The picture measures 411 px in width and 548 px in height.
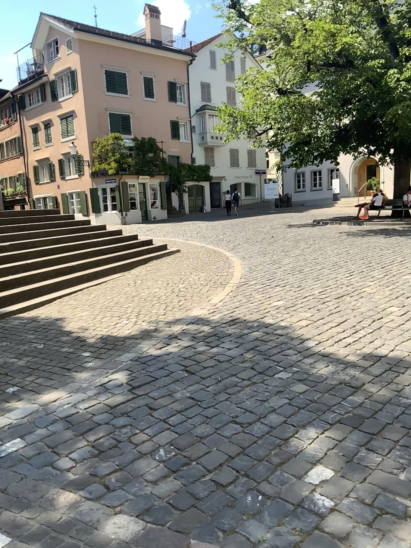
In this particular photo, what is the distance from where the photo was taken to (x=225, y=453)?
104 inches

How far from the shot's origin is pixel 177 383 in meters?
3.64

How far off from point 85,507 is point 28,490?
38 cm

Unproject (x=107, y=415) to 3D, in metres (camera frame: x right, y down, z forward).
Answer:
(-0.69, 0.99, 3.18)

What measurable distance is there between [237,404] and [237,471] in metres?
0.77

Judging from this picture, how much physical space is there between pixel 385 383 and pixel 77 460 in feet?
7.34

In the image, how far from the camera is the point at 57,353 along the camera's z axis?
4.55 meters

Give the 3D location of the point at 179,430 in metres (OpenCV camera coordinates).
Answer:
(-0.17, 1.01, 2.93)

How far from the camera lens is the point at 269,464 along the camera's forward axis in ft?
8.25

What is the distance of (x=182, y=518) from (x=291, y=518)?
51 cm

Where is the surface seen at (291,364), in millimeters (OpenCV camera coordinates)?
(721, 779, 3893)

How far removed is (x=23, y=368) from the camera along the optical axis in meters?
4.21

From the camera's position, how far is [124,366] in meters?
4.10

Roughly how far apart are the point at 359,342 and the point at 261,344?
35.9 inches

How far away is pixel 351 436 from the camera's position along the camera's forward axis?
2.75 metres

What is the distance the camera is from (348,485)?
2303mm

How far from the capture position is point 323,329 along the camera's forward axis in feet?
15.4
